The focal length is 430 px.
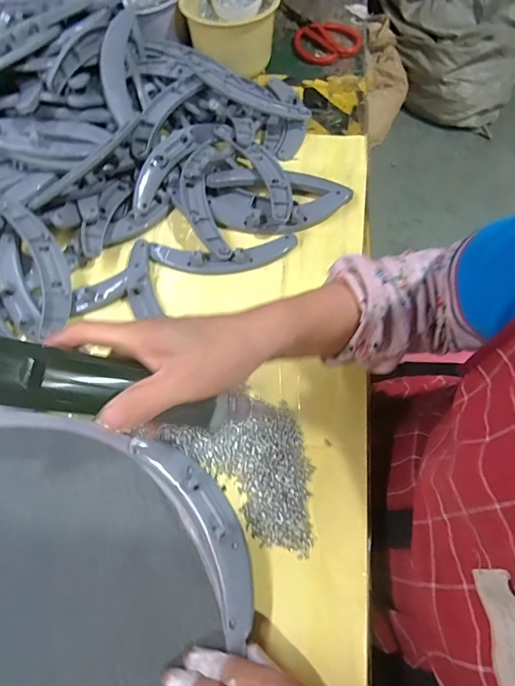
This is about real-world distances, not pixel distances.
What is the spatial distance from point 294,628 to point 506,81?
72.81 inches

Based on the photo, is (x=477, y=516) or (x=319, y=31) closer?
(x=477, y=516)

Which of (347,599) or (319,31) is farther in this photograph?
(319,31)

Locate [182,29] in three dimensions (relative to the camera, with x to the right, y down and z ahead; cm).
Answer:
(-11.0, -46.2, 63.1)

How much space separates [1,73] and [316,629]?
0.655 m

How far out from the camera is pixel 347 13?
0.750 meters

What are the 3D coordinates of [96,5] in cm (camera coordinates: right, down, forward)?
(-21.8, -45.6, 57.8)

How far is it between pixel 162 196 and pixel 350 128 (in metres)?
0.282

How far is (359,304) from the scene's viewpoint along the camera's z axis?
319mm

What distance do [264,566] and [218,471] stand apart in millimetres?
85

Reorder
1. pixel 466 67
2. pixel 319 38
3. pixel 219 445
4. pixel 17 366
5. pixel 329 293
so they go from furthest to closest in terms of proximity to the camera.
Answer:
pixel 466 67 → pixel 319 38 → pixel 219 445 → pixel 329 293 → pixel 17 366

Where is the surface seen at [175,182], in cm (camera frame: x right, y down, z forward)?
(-10.0, -19.7, 52.5)

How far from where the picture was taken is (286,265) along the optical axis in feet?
1.608

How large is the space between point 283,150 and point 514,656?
1.827 ft

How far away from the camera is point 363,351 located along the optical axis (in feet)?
1.112

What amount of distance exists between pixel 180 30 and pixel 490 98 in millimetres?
1346

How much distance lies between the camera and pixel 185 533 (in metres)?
0.350

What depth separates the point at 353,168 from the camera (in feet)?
1.826

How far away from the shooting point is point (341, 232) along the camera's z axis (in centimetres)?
50.8

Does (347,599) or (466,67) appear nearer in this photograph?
(347,599)

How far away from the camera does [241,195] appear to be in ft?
1.721

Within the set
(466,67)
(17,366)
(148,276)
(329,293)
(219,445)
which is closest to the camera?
(17,366)

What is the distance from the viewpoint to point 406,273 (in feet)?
1.108
